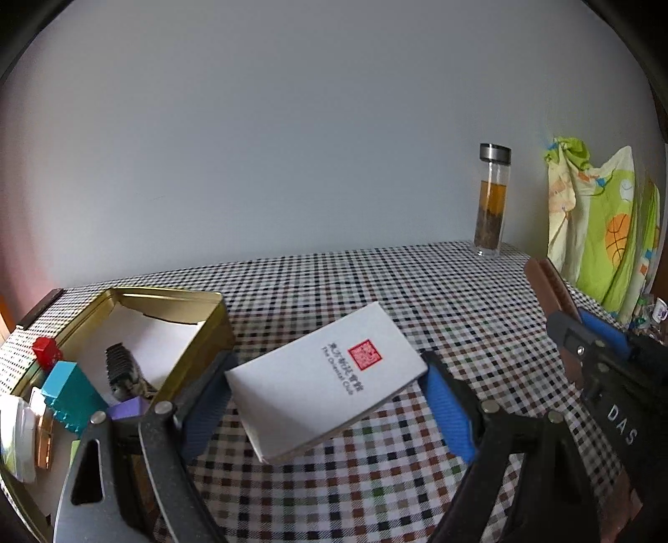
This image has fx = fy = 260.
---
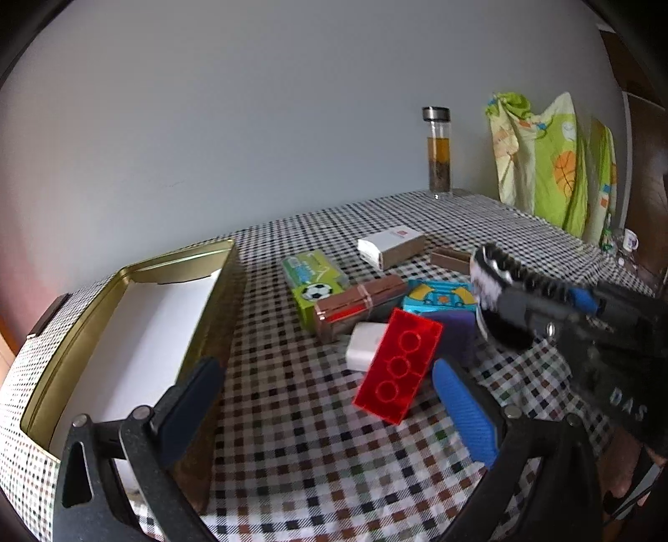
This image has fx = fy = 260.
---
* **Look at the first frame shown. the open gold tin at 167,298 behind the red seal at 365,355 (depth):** 144 millimeters.
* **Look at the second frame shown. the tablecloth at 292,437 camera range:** 135 millimeters.
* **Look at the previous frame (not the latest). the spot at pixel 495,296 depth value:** 295 millimeters.
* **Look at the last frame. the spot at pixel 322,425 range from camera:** 141 millimeters.
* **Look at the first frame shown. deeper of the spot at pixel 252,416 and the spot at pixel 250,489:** The spot at pixel 250,489.
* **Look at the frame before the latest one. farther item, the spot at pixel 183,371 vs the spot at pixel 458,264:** The spot at pixel 458,264.
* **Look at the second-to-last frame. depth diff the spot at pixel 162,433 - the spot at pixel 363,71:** -249 millimeters.
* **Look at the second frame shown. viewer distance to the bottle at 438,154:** 463 millimeters.
